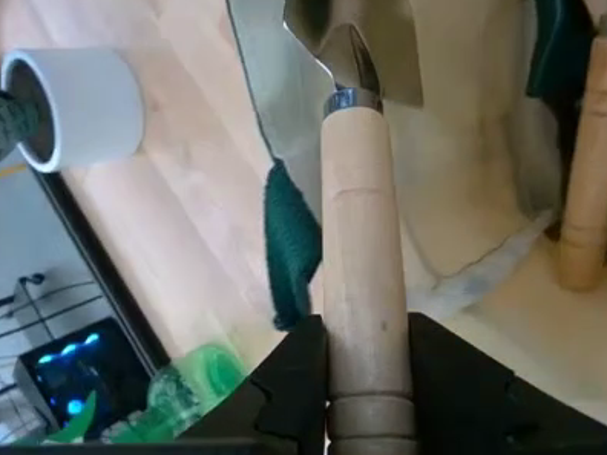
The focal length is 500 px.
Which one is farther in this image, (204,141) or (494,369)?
(204,141)

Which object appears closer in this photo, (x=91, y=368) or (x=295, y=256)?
(x=295, y=256)

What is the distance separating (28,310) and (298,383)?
3.365m

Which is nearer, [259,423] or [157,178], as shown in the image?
[259,423]

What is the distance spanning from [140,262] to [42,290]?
9.626ft

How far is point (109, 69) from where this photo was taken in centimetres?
39.8

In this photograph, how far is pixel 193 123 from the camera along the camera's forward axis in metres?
0.380

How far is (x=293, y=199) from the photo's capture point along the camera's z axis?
0.434 feet

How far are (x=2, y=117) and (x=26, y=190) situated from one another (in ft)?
9.071

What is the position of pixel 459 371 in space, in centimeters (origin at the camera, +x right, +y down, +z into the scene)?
(2.4, 2.2, 7.6)

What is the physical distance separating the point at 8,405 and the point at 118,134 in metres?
3.132

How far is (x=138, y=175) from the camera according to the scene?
45.0 centimetres

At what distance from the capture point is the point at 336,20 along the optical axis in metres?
0.122

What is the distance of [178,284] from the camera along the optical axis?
1.502ft

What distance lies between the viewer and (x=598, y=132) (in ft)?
0.558

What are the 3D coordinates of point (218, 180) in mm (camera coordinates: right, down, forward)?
(-65, -36, 380)

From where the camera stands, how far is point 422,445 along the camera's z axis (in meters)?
0.085

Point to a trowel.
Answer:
[357,227]
